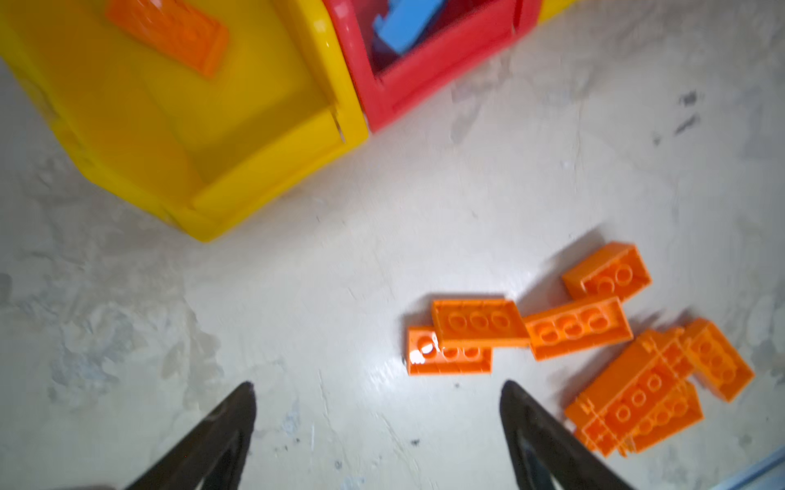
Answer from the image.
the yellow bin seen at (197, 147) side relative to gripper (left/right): left
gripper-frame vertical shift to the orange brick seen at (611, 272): down: 2.5 cm
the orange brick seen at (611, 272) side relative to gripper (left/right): right
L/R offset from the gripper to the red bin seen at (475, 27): right: 5.9 cm
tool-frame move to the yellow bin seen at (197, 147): left: 12.0 cm; up: 5.4 cm; forward: 13.4 cm
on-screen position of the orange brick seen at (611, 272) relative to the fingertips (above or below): above
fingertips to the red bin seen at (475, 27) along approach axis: 12.8 cm
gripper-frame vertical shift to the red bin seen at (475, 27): up: 11.7 cm
